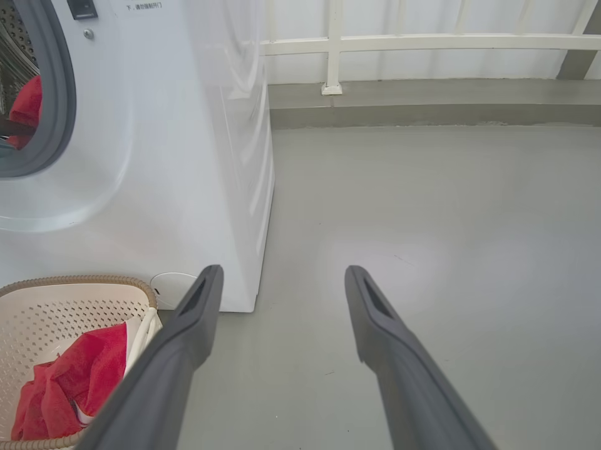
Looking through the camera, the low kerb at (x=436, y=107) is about 109.0 centimetres away.
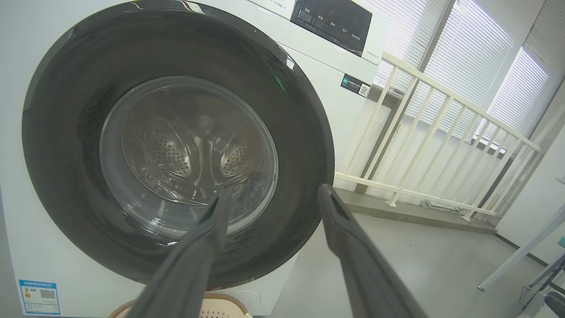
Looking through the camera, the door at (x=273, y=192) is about 42.7 centimetres away.
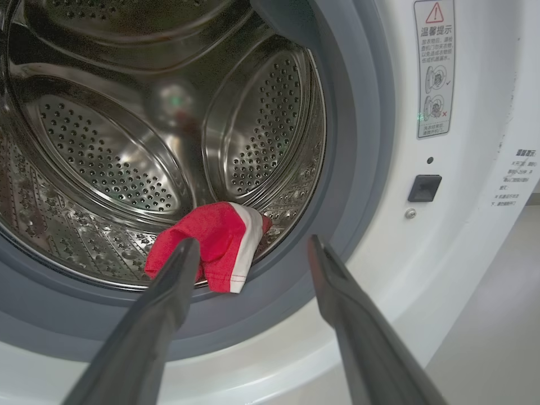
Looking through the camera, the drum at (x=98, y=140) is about 48.1 centimetres away.
